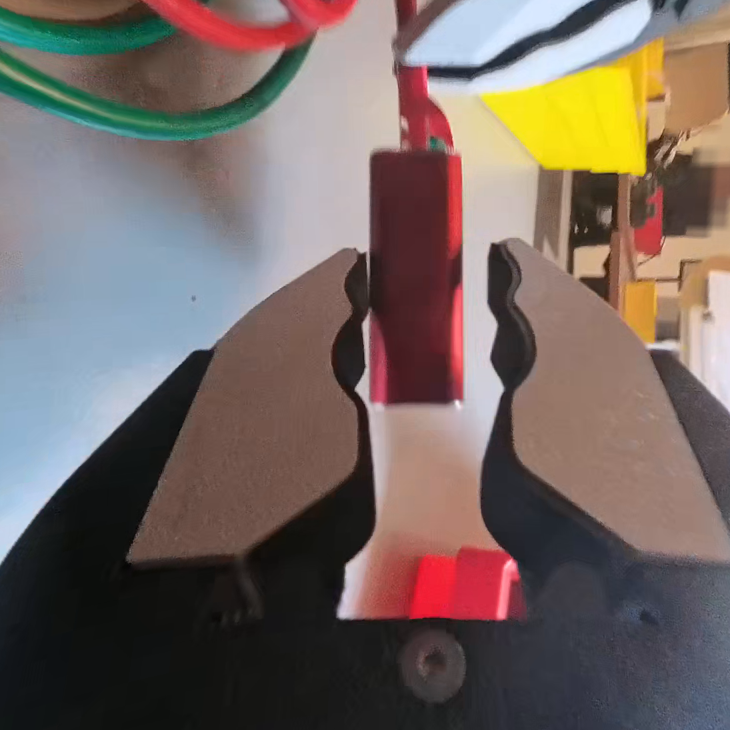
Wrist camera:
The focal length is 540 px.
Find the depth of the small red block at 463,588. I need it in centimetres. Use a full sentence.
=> The small red block at 463,588 lies at roughly 27.8 cm from the camera.
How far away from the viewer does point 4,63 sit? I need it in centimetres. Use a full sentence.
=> Point 4,63 is at a depth of 9.1 cm.
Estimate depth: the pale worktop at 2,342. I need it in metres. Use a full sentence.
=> The pale worktop at 2,342 is at a depth of 0.119 m.
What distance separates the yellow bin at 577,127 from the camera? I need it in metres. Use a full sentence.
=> The range from the camera to the yellow bin at 577,127 is 0.380 m.
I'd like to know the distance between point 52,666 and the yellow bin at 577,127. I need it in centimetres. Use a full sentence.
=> The actual distance between point 52,666 and the yellow bin at 577,127 is close to 43.4 cm.
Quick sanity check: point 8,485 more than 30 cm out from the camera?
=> No.
